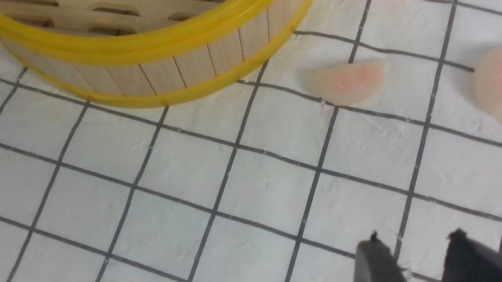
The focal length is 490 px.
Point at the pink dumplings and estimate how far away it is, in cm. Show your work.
Pixel: (345, 83)
Endpoints: (314, 88), (383, 80)
Apparent size = √((383 - 314)² + (88 - 80)²) = 69 px
True size ≈ 3.8 cm
Distance = focal length · true size / apparent size = 490 · 3.8 / 69 = 27.0 cm
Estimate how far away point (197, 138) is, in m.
0.288
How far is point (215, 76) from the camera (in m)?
0.282
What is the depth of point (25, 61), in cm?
28.7
